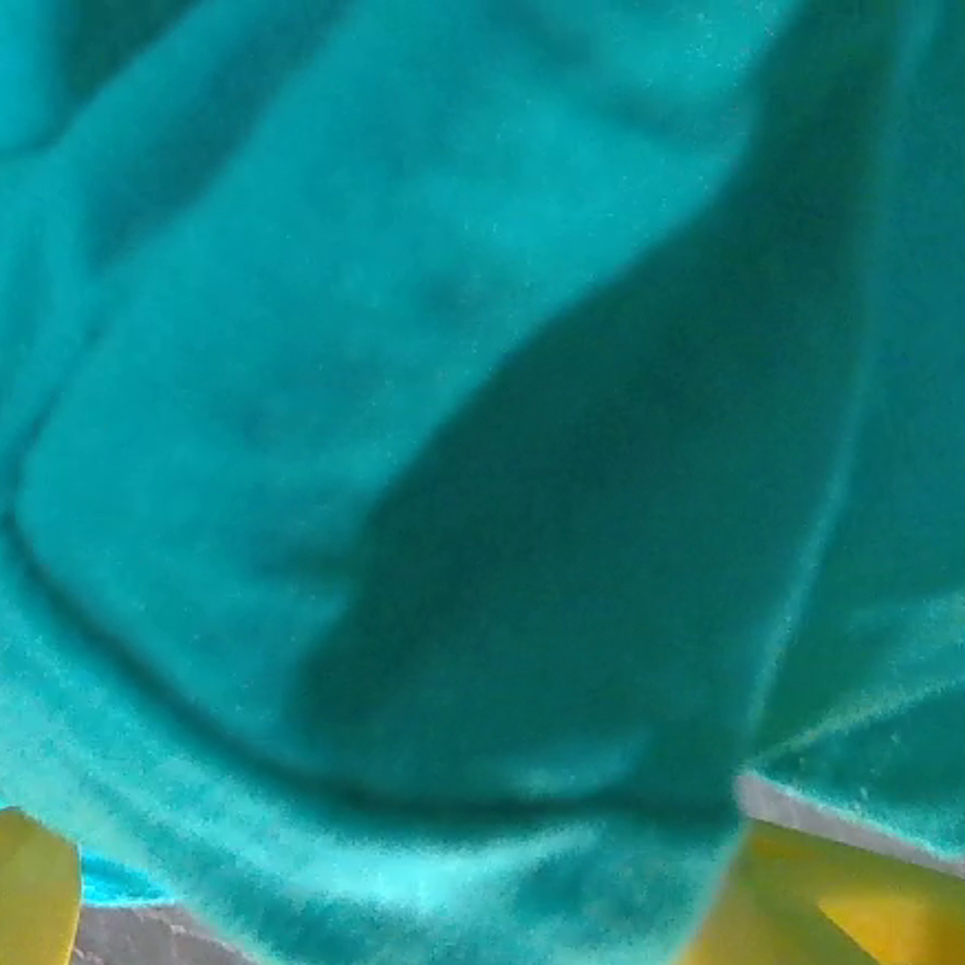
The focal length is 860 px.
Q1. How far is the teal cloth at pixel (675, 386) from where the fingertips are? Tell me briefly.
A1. Estimated at 2.3 inches.

